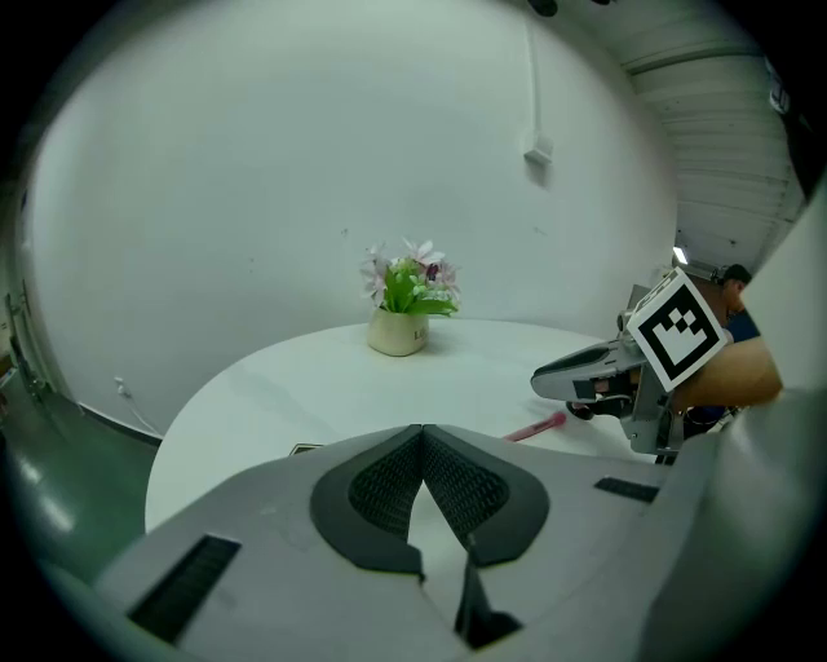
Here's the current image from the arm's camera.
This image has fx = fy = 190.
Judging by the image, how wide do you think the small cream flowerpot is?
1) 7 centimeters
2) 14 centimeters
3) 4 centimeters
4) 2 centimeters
1) 7 centimeters

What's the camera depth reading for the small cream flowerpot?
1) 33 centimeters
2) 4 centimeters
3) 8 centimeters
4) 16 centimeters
1) 33 centimeters

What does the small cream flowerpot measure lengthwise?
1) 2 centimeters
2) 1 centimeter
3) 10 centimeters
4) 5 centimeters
3) 10 centimeters

